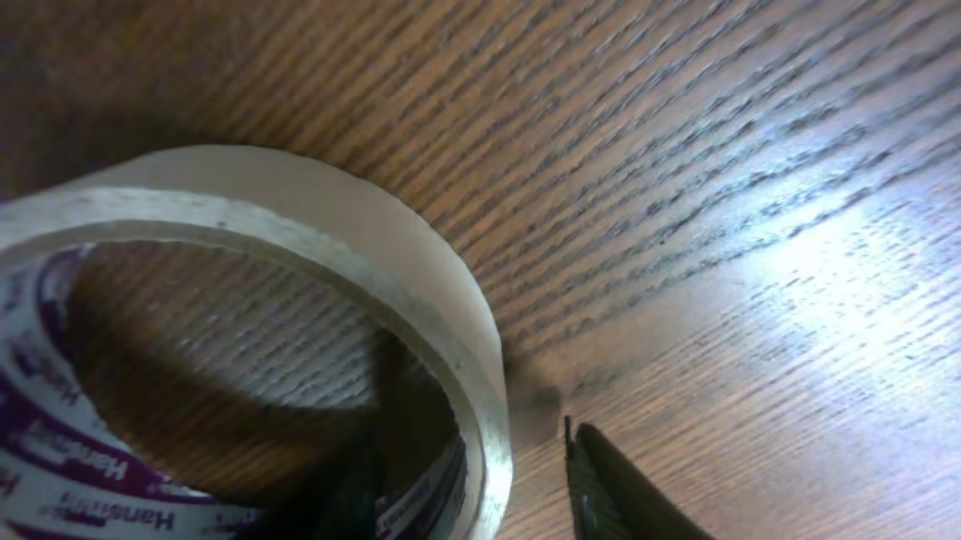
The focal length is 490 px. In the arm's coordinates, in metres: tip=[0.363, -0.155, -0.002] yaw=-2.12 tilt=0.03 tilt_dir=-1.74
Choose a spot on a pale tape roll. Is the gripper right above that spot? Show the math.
Pale tape roll: pixel (259, 201)
Where the gripper would land: (475, 446)
Gap right in the picture: about -0.026 m
Gap up in the picture: about 0.053 m
Picture right, in the arm's axes = (cos(yaw), sin(yaw)) = (cos(-2.12), sin(-2.12)) = (-0.522, -0.853)
Picture up, in the arm's axes = (-sin(yaw), cos(yaw)) = (0.853, -0.522)
Move = gap right * picture right + gap up * picture up = -0.026 * (-0.522, -0.853) + 0.053 * (0.853, -0.522) = (0.059, -0.005) m
New position = tip + move = (0.363, -0.155) + (0.059, -0.005) = (0.422, -0.160) m
Length of the move = sqrt(0.059^2 + (-0.005)^2) = 0.059 m
Lined up (within 0.02 m)? 0.059 >= 0.02, so no
